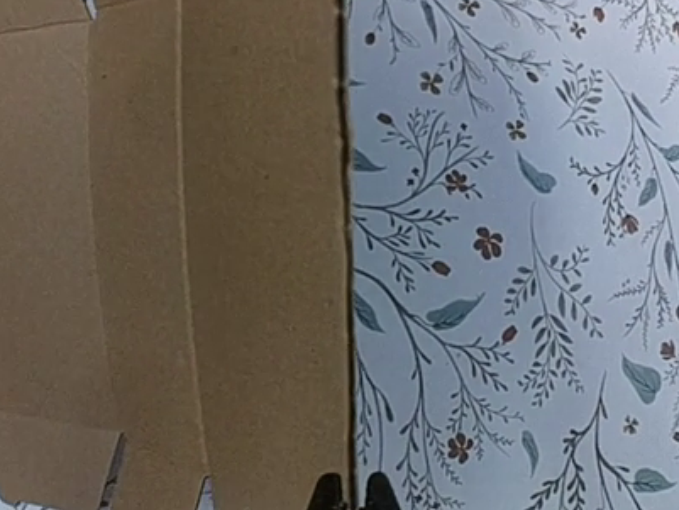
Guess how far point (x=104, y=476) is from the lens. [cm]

23.2

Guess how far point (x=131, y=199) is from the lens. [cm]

20.5

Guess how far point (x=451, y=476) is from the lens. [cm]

26.8

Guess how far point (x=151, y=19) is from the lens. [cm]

18.6

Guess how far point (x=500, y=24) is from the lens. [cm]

32.0

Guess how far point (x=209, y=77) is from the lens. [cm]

16.2

